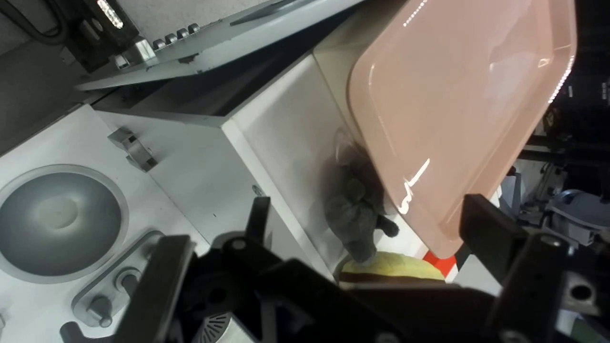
- Work out which of the yellow-brown striped plush near (x=391, y=267) and point (x=269, y=31) is closer to the camera.
- point (x=269, y=31)
- Checking: how far is the grey plush toy near (x=352, y=219) from the yellow-brown striped plush near (x=391, y=267)?
- 4.4 cm
- How far off is point (x=103, y=294) from whoever took this picture?
- 49.3 cm
- Looking at this photo, what's the depth of point (x=584, y=64)?
- 170.4 cm
- Looking at this photo, what's the depth of point (x=43, y=267)?
- 46.7 cm
